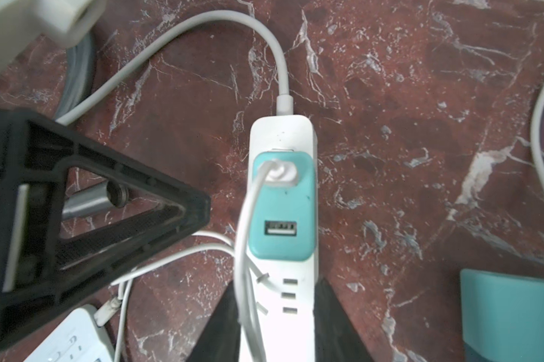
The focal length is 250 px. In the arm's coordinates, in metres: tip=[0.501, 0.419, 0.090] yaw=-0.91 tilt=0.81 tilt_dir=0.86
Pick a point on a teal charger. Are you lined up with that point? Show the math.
Teal charger: pixel (283, 237)
Going straight down, the gripper lands at: (293, 276)
Error right in the image ~ 0.003 m
Error up in the image ~ 0.018 m
Image right, in the arm's axes = (cos(yaw), sin(yaw)) = (cos(-0.91), sin(-0.91)) = (0.614, -0.790)
Image up, in the arm's axes = (-sin(yaw), cos(yaw)) = (0.790, 0.614)
Move = error right * image right + error up * image up = 0.003 * (0.614, -0.790) + 0.018 * (0.790, 0.614) = (0.016, 0.009) m
Target = tip + move = (0.501, 0.419) + (0.016, 0.009) = (0.517, 0.428) m
Length of the move = sqrt(0.016**2 + 0.009**2) = 0.018 m
Lined up (within 0.02 m)? 0.018 < 0.02, so yes
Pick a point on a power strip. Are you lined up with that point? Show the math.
Power strip: pixel (76, 349)
Going straight down, the gripper lands at: (293, 276)
Error right in the image ~ -0.155 m
Error up in the image ~ -0.051 m
Image right, in the arm's axes = (cos(yaw), sin(yaw)) = (cos(-0.91), sin(-0.91)) = (0.614, -0.790)
Image up, in the arm's axes = (-sin(yaw), cos(yaw)) = (0.790, 0.614)
Move = error right * image right + error up * image up = -0.155 * (0.614, -0.790) + (-0.051) * (0.790, 0.614) = (-0.135, 0.091) m
Target = tip + move = (0.501, 0.419) + (-0.135, 0.091) = (0.366, 0.510) m
Length of the move = sqrt((-0.135)**2 + 0.091**2) = 0.163 m
Lined up (within 0.02 m)? 0.163 >= 0.02, so no
